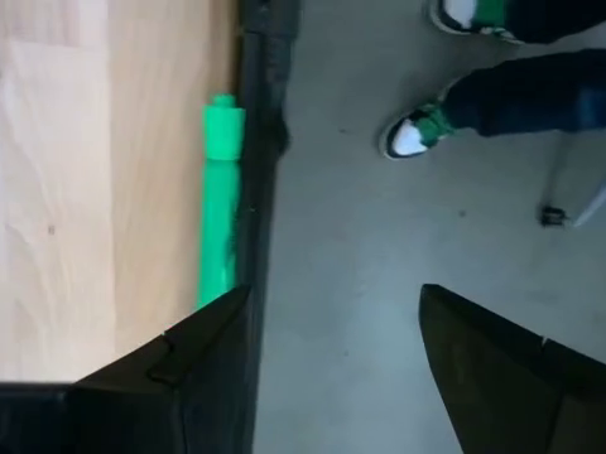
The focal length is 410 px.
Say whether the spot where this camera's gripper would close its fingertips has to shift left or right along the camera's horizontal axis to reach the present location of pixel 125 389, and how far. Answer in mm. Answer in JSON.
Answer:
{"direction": "left", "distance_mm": 24}

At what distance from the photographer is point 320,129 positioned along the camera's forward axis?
3.270 ft

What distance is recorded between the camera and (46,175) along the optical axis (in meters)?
0.178

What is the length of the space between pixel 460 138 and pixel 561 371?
1.091 meters

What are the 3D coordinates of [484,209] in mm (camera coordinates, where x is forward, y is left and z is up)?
(1136, -494, 47)

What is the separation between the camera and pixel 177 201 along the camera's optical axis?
193 millimetres

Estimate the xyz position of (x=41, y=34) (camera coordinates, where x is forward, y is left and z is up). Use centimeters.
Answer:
(16.3, 10.8, 8.0)

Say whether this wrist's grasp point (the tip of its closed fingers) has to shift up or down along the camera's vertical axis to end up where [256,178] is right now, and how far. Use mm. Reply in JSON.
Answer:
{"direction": "up", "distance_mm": 43}

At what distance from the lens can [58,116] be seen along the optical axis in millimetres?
173

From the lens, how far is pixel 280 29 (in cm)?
16.1

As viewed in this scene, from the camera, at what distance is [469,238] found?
3.783 ft

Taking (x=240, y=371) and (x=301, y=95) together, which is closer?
(x=240, y=371)

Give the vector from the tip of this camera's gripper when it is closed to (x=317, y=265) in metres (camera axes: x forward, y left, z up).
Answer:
(0.976, -0.031, -0.082)

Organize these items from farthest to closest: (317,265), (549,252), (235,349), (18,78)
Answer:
(549,252) > (317,265) > (18,78) > (235,349)

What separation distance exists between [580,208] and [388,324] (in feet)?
2.118

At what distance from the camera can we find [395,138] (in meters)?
0.989

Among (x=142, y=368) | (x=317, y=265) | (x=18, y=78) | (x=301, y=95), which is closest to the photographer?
(x=142, y=368)

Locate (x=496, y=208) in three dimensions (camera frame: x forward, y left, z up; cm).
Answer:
(114.3, -53.2, 5.0)

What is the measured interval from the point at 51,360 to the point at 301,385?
1.054 m

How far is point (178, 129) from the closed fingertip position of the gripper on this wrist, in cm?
11.8

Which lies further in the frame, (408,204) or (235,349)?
(408,204)

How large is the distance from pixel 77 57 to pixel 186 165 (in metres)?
0.063

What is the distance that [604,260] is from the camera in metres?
1.269

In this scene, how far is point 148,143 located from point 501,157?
1.103m

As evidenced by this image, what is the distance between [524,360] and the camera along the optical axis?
0.066 metres

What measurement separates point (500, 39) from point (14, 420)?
120.3cm

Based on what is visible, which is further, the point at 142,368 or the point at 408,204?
the point at 408,204
